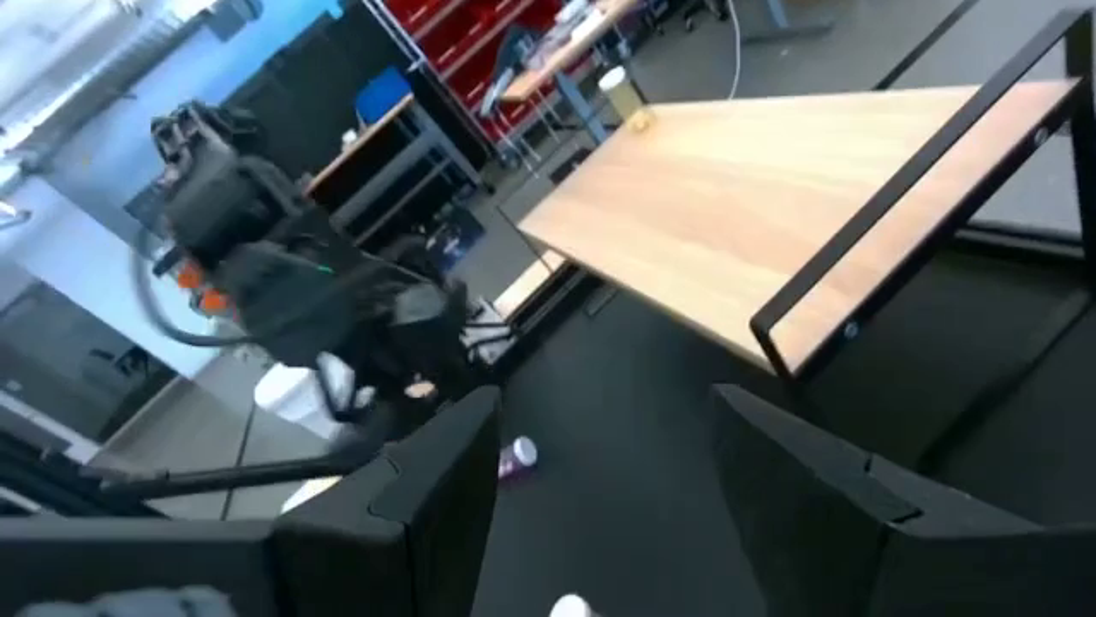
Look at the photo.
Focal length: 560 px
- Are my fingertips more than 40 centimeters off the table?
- no
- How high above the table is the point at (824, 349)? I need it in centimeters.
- 14.3 centimeters
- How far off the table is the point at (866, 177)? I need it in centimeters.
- 14.8 centimeters
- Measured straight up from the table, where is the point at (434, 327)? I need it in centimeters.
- 19.5 centimeters
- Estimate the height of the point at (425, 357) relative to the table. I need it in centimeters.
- 17.6 centimeters
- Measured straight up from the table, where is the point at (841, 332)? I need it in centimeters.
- 14.3 centimeters
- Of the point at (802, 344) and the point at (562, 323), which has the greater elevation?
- the point at (802, 344)
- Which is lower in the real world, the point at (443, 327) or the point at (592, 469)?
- the point at (592, 469)
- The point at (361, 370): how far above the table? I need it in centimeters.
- 20.5 centimeters
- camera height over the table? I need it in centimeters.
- 33.8 centimeters
